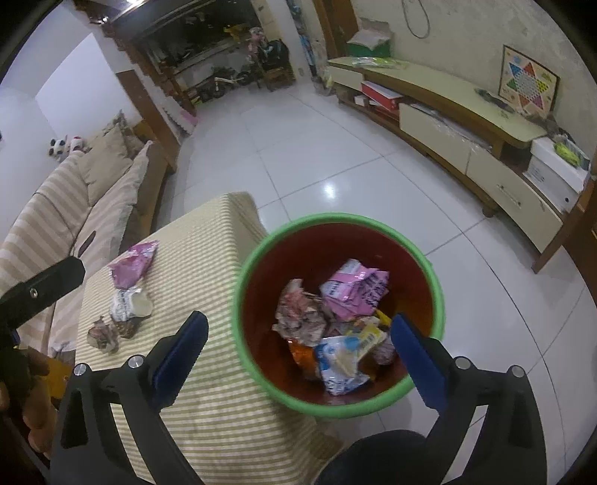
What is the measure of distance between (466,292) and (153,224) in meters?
1.69

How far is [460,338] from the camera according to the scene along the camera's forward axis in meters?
0.54

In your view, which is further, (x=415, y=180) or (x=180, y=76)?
(x=180, y=76)

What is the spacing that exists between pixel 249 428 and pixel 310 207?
91.4 centimetres

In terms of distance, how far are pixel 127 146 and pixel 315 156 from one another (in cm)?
139.9

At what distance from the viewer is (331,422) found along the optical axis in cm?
52.8

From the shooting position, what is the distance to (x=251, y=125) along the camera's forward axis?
1.82 metres

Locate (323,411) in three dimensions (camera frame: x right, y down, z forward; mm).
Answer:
(23, 148, 174)

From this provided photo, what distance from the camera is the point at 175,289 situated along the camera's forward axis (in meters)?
0.35

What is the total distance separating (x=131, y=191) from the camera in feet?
3.21

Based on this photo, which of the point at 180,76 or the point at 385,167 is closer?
the point at 385,167

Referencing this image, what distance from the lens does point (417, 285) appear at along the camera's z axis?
258mm

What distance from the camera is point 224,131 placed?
76.93 inches

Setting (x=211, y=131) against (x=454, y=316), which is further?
(x=211, y=131)

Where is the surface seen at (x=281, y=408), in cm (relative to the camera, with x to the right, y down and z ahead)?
(-2.2, 19.0, 22.9)

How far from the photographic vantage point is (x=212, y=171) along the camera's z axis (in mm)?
1511

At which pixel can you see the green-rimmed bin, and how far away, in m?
[246, 284], 0.280 m

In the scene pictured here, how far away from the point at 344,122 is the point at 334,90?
0.72m
